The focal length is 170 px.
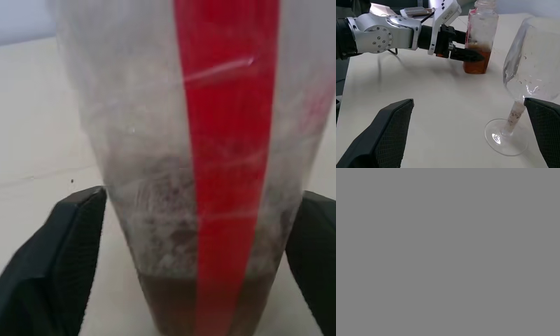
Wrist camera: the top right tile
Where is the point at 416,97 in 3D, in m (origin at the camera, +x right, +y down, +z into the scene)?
(-0.061, 0.025, 0.319)

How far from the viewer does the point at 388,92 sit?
32.6 centimetres

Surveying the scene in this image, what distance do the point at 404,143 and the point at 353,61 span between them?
0.39m

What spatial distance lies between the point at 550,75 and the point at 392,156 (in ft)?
0.48

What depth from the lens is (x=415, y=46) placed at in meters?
0.34

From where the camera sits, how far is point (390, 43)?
12.32 inches

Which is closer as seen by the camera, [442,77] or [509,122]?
[509,122]

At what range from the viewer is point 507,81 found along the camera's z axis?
0.18 metres

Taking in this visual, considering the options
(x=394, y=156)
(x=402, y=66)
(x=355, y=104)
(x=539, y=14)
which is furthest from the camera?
(x=539, y=14)

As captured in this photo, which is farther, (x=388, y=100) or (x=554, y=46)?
(x=388, y=100)

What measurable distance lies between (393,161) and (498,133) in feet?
0.72

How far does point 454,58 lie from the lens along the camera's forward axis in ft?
1.14

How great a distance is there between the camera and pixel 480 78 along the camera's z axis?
374mm

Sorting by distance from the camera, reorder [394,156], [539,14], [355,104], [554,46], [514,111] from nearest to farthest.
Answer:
[394,156]
[554,46]
[514,111]
[355,104]
[539,14]

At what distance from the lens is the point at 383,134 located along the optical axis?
64 mm

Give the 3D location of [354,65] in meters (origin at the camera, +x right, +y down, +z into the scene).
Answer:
(-0.218, -0.044, 0.392)

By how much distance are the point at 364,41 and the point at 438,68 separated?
0.541 feet

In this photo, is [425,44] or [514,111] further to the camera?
[425,44]

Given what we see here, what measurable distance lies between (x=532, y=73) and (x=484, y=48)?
0.660 ft

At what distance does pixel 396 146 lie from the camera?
7.4 cm

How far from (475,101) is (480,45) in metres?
0.12

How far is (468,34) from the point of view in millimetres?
336

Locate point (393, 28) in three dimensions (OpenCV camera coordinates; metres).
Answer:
(-0.098, -0.100, 0.300)
